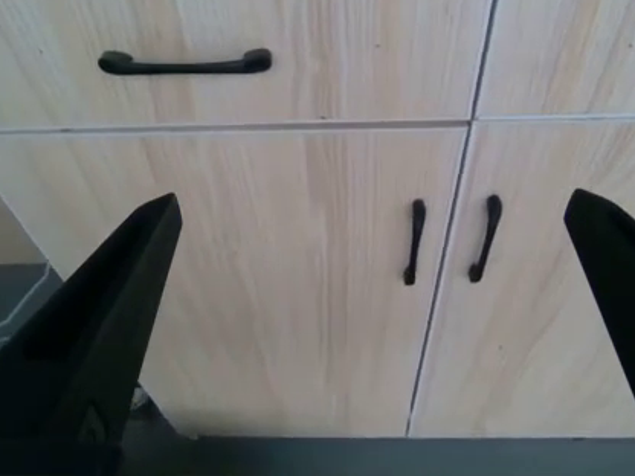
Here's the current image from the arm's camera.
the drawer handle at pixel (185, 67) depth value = 37.8 cm.
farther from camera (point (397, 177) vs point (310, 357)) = Point (310, 357).
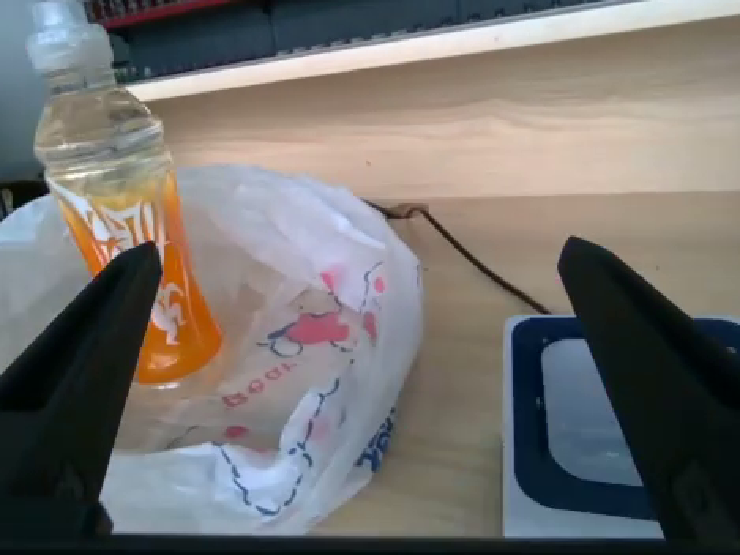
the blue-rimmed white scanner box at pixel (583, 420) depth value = 18.5 cm.
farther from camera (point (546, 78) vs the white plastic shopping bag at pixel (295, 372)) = Point (546, 78).
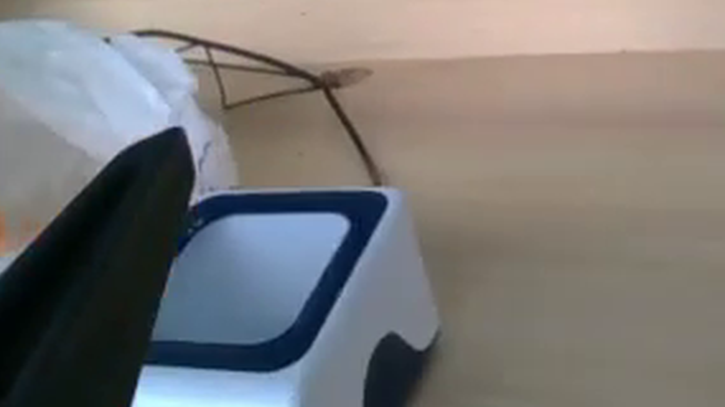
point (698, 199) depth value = 37.4 cm.
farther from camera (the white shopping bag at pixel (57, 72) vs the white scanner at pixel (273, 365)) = The white shopping bag.
